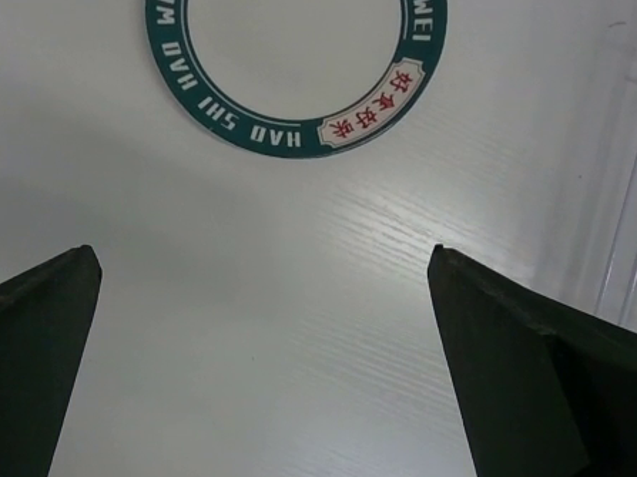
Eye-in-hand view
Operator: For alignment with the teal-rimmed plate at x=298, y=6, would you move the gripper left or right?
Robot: Right for the teal-rimmed plate at x=298, y=6.
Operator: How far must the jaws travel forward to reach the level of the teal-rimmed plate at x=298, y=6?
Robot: It's 0.230 meters.
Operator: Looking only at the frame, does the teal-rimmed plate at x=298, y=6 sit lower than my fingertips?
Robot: No.
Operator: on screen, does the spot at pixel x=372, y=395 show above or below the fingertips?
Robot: The spot at pixel x=372, y=395 appears below the fingertips in the image.
